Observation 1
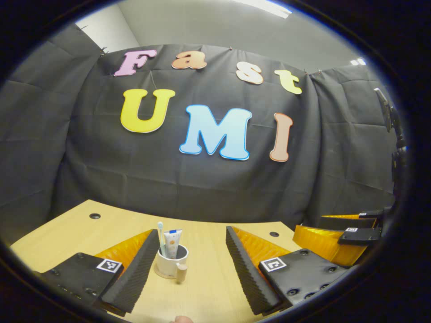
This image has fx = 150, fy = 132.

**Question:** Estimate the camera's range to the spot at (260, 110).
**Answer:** 855 millimetres

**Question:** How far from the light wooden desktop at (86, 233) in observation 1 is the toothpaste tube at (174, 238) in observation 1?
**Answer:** 415 millimetres

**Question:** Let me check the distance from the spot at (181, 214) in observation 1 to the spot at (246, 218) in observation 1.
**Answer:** 425 millimetres

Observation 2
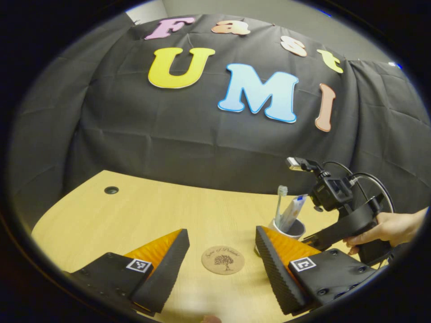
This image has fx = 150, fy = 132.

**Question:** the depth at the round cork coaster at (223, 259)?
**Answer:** 270 millimetres

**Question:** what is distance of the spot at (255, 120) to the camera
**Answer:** 700 millimetres

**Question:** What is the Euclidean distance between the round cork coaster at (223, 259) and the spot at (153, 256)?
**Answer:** 273 millimetres

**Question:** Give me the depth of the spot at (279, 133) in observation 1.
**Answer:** 873 millimetres

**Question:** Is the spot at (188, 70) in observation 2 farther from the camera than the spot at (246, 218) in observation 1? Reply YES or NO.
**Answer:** NO

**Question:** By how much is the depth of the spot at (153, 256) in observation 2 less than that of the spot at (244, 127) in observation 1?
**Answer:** 768 millimetres

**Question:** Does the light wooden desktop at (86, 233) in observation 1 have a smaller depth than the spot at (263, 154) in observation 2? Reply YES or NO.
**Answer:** YES

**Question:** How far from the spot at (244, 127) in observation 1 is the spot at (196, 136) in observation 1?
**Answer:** 300 millimetres

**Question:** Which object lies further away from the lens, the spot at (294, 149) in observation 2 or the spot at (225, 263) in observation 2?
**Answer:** The spot at (294, 149) in observation 2

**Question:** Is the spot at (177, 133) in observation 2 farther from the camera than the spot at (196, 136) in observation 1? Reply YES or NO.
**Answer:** NO

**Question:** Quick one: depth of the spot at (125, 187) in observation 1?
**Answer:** 753 millimetres

